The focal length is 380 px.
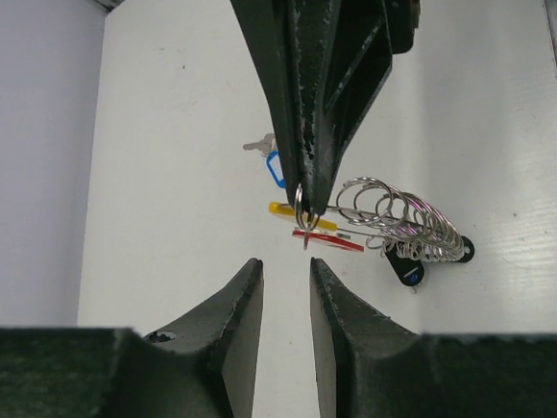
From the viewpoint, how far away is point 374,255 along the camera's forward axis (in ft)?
1.121

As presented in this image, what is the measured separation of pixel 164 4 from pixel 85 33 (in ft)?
0.744

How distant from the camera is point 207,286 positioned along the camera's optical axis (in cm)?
46.2

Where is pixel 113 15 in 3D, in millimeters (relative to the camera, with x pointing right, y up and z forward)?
(-322, 377, 749)

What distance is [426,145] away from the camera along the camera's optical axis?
1.083 feet

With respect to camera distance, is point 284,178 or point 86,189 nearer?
point 284,178

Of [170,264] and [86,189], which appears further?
[86,189]

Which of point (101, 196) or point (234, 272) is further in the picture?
point (101, 196)

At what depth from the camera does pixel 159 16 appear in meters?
0.643

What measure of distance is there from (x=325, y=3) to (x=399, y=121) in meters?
0.254

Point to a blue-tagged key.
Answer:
[275,165]

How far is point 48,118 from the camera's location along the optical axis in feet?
2.226

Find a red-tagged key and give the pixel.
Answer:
(332,240)

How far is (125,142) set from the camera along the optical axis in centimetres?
63.8

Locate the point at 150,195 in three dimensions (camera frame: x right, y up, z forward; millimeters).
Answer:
(-192, 20, 568)

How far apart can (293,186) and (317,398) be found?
0.284 metres

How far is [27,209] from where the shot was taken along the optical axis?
629 mm

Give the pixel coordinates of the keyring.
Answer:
[395,216]

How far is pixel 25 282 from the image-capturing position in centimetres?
60.9

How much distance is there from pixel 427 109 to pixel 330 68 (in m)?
0.231
